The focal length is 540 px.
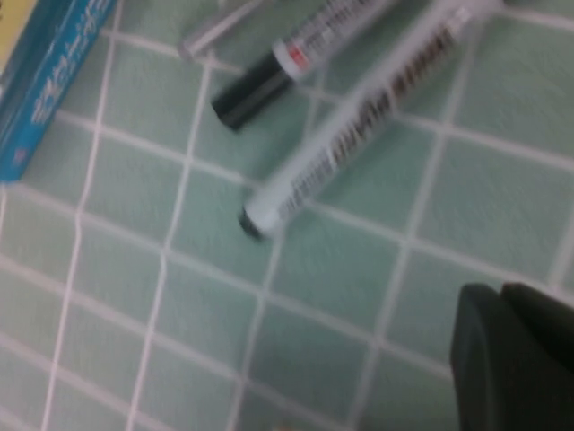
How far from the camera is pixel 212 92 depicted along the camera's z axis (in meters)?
0.214

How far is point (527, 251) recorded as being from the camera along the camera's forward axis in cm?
18.1

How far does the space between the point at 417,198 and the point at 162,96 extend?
0.110 metres

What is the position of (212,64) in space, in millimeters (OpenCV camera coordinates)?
(-26, -61, 212)

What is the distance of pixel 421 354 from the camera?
0.198 metres

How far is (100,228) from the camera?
0.801ft

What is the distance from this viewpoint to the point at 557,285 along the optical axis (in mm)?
179

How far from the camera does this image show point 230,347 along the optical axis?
0.227 meters

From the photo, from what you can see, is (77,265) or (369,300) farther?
(77,265)

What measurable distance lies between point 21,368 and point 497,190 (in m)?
0.238

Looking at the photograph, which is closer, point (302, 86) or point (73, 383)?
point (302, 86)

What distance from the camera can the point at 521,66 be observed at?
0.174 m

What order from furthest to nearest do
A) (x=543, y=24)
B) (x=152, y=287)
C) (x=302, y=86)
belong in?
(x=152, y=287)
(x=302, y=86)
(x=543, y=24)

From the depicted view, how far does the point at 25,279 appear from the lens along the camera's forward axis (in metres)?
0.265

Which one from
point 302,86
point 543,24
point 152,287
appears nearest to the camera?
point 543,24

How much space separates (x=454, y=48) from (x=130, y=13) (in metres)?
0.130

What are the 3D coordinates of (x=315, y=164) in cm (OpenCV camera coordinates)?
(1.3, -2.0, 19.1)

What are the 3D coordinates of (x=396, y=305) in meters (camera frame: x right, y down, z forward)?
(0.043, 0.031, 0.199)

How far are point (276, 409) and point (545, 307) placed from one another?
0.150 meters

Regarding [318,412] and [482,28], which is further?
[318,412]

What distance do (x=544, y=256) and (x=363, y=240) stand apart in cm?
6.0

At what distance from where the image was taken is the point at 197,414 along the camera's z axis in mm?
238

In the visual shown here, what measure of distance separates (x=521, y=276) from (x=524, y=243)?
0.036ft
